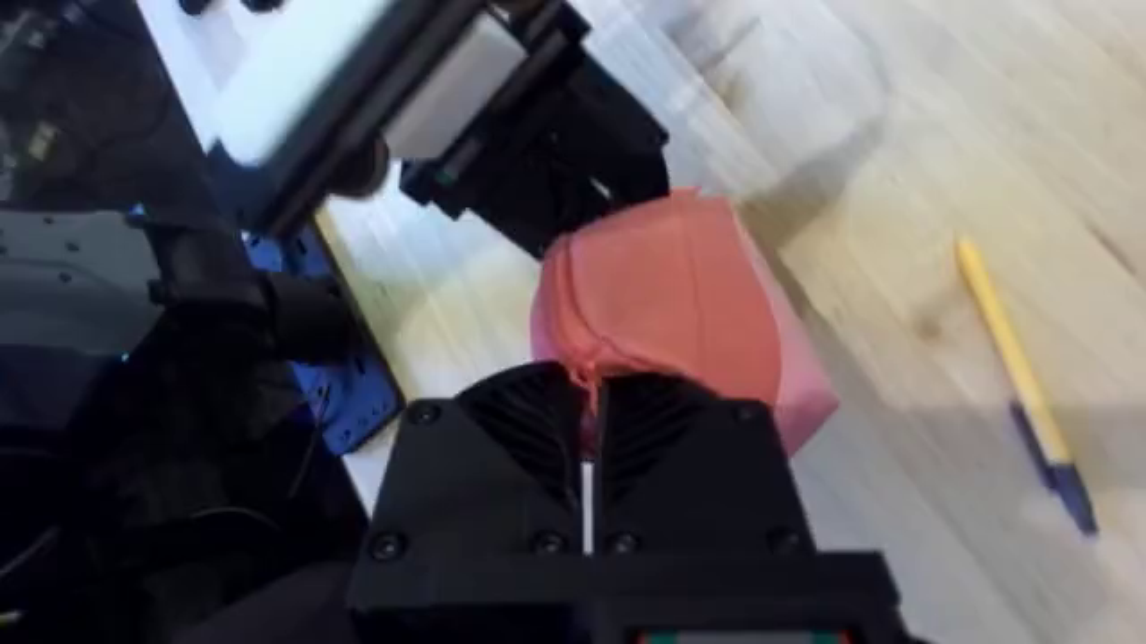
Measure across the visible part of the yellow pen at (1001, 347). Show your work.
True size ~ 14.3 cm
Opposite edges: (955, 245), (1086, 533)
Size in the image = sqrt((1086 - 955)**2 + (533 - 245)**2) = 316 px
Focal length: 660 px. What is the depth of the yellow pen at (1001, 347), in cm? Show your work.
Depth = focal length * true size / size in the image = 660 * 14.3 / 316 = 29.9 cm
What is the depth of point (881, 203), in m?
0.347
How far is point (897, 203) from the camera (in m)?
0.344
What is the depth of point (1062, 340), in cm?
30.8
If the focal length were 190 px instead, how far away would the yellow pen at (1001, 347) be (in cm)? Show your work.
Depth = focal length * true size / size in the image = 190 * 14.3 / 316 = 8.6 cm
